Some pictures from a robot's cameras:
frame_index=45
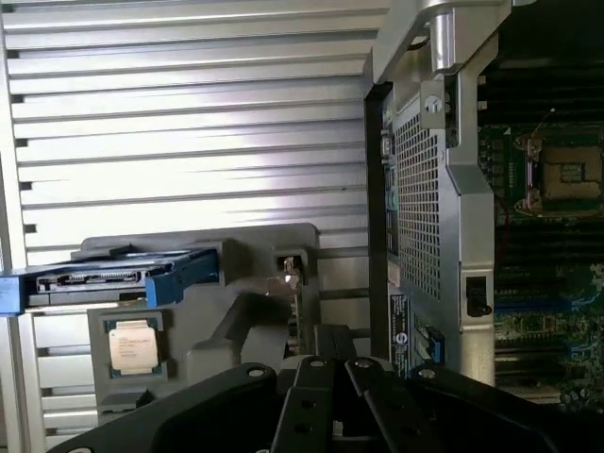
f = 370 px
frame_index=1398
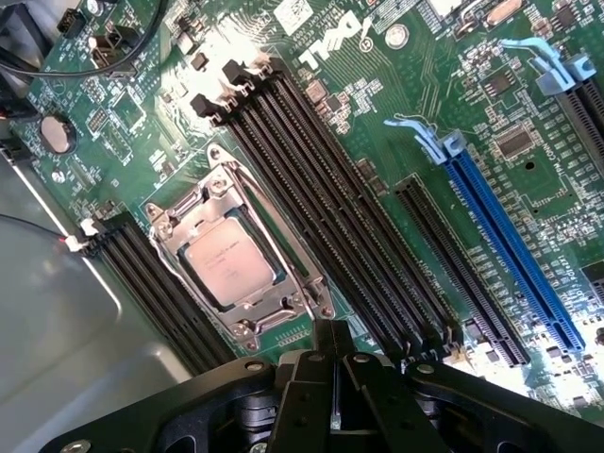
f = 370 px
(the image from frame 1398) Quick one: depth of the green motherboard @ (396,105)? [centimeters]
14.3 cm
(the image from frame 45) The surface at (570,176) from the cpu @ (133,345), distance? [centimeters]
41.4 cm
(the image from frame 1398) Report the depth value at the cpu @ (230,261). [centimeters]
18.8 cm
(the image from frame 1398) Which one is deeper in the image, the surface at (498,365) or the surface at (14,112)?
The surface at (14,112)
